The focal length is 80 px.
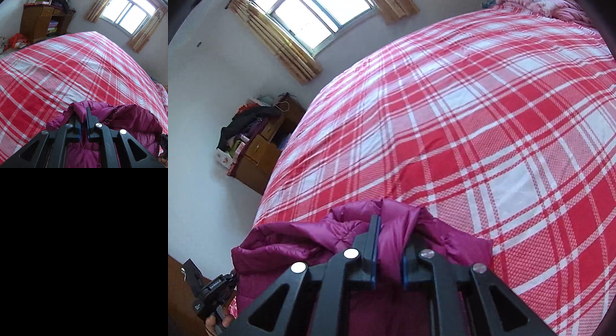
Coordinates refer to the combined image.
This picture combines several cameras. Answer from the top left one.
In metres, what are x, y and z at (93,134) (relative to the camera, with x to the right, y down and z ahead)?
(0.010, 0.049, 0.066)

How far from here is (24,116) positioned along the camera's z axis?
0.332 feet

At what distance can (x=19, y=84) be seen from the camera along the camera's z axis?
5.05 inches

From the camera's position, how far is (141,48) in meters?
1.410

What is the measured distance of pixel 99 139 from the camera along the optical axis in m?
0.062

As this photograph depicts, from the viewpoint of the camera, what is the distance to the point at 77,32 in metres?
1.810

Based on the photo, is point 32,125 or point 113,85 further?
point 113,85

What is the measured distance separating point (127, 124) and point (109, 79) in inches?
7.91

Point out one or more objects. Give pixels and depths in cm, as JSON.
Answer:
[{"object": "plaid bed", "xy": [55, 77], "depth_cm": 18.5}]

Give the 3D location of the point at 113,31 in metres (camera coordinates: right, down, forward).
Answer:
(0.731, -1.296, 1.539)

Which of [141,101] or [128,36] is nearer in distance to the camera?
[141,101]

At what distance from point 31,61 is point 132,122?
11.39 inches

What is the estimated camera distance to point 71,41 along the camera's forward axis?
1.208 ft

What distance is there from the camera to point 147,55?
1.491 meters

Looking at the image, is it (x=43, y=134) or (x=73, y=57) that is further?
(x=73, y=57)

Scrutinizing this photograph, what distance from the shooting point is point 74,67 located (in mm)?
243

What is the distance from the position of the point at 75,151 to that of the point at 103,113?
0.293 ft

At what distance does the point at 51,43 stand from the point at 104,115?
32.4 cm
